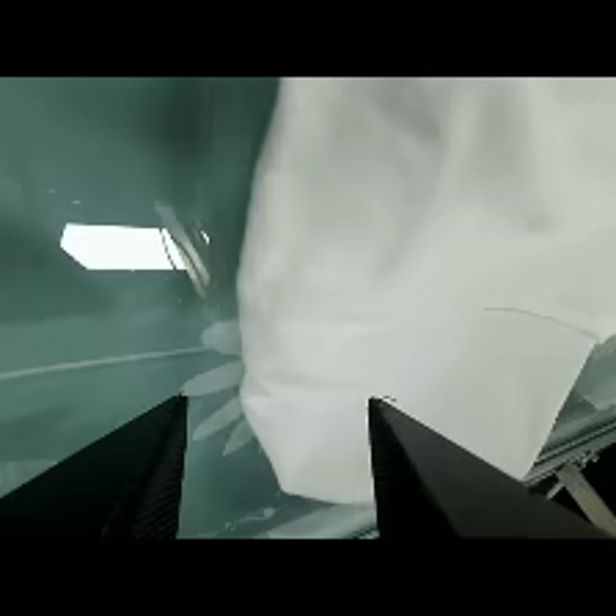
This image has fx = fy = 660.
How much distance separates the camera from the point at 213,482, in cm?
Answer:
Close to 28.9 cm.
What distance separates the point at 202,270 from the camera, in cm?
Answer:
I'd say 19.5 cm.
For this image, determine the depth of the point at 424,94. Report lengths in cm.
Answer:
The depth is 20.1 cm.
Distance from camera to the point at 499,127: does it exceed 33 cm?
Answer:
no
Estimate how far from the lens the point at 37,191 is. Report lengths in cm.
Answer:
Somewhere near 14.8 cm.
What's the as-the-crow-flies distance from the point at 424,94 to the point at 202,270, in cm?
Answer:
approx 8.6 cm
